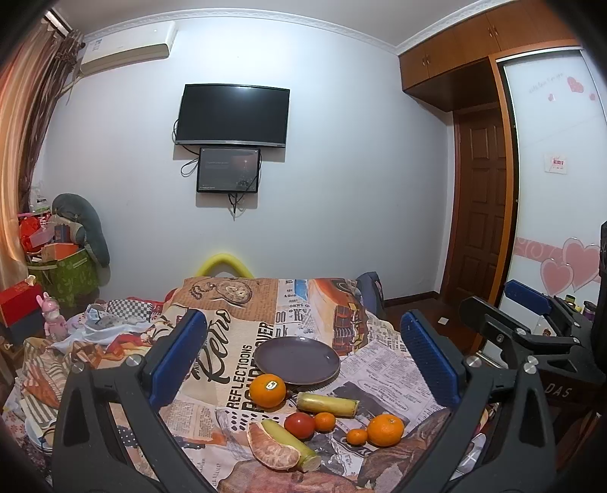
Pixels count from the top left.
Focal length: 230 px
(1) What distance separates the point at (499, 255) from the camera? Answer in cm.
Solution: 100.3
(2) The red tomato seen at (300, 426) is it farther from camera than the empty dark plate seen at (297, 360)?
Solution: no
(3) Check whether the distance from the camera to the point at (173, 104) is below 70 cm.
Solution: no
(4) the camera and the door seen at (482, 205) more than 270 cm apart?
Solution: no
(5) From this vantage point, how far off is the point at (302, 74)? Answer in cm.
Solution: 141.0
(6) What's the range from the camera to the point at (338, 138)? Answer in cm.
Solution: 159.6
